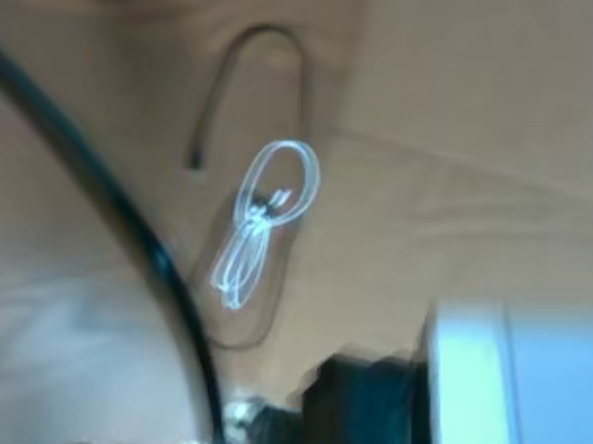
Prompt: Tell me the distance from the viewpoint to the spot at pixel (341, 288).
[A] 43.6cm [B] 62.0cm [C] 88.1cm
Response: [C] 88.1cm

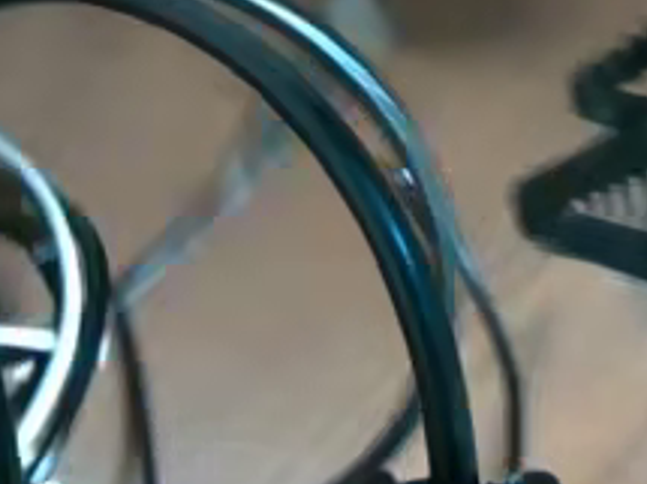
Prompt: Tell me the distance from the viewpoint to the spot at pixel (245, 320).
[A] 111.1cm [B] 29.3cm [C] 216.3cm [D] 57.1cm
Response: [B] 29.3cm

